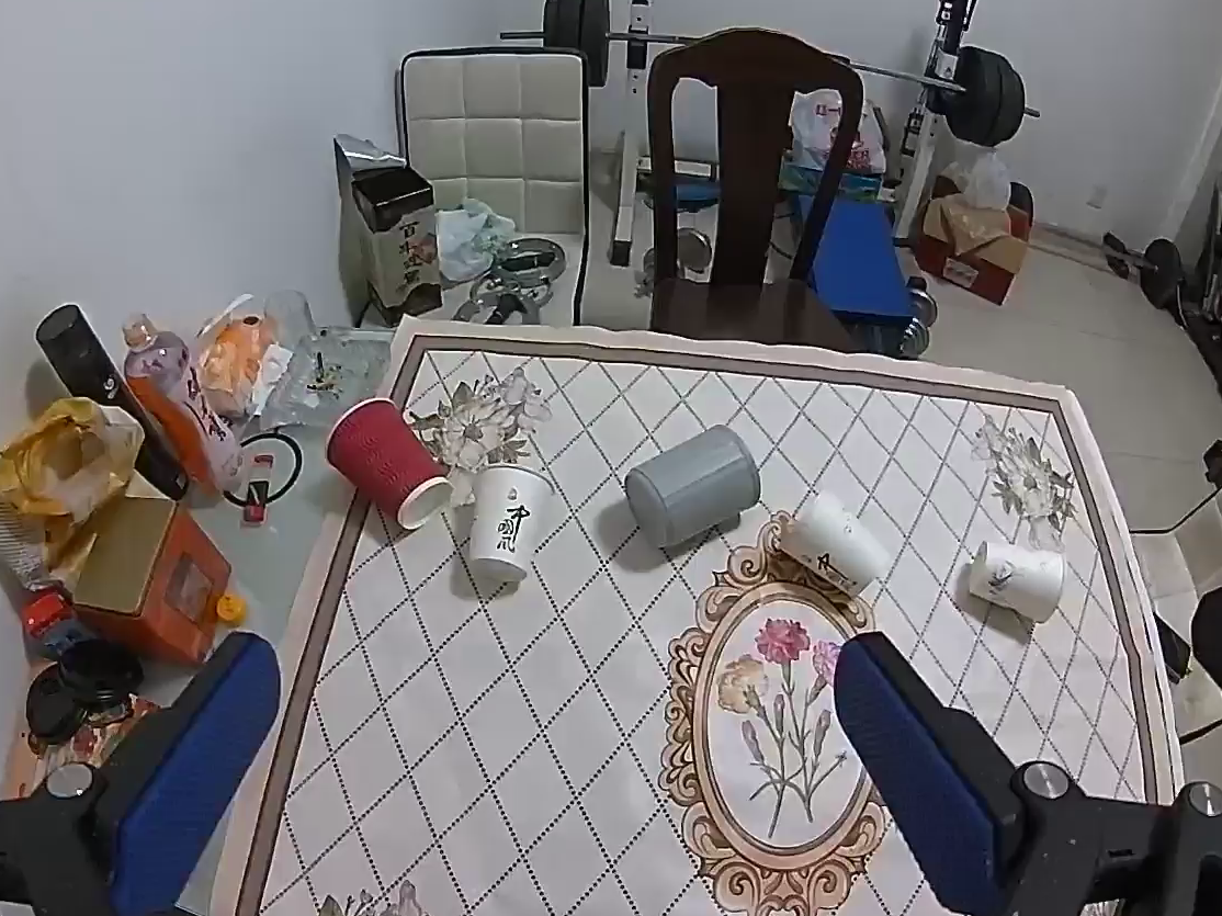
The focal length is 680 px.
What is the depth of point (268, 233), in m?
0.932
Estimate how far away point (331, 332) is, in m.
0.822
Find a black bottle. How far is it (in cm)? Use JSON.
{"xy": [94, 376], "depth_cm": 52.7}
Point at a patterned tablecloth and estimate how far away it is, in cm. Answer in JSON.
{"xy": [550, 738], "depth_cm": 52.0}
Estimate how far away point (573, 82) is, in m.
1.275
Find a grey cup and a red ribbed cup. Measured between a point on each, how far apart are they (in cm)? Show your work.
Grey cup: at (692, 486), depth: about 58.5 cm
Red ribbed cup: at (387, 461), depth: about 62.2 cm
Difference in the image plane: about 28.0 cm
Depth difference = 62.2 - 58.5 = 3.7 cm
Total distance = sqrt(difference in the image plane^2 + depth difference^2) = sqrt(28.0^2 + 3.7^2) = 28.2 cm
